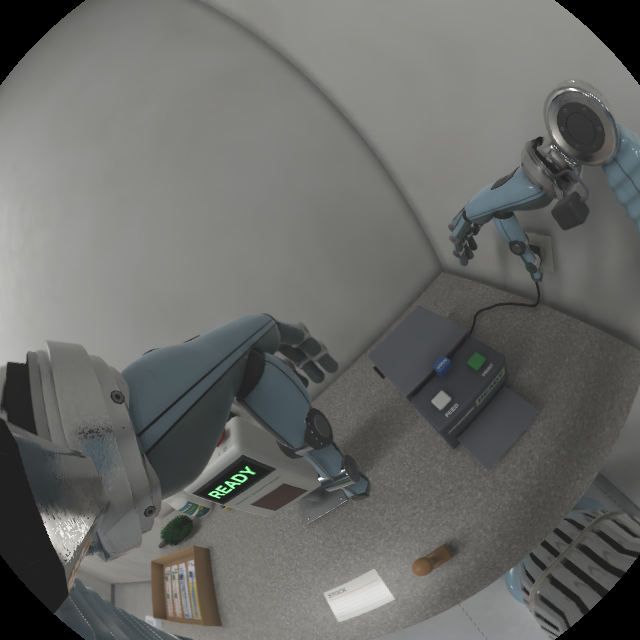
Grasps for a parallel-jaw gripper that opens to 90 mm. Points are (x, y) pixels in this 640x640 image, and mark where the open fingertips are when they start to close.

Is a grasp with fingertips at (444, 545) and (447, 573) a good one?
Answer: No

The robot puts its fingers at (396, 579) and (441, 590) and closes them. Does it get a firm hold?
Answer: No

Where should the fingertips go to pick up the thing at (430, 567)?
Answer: [[418, 551], [435, 576]]

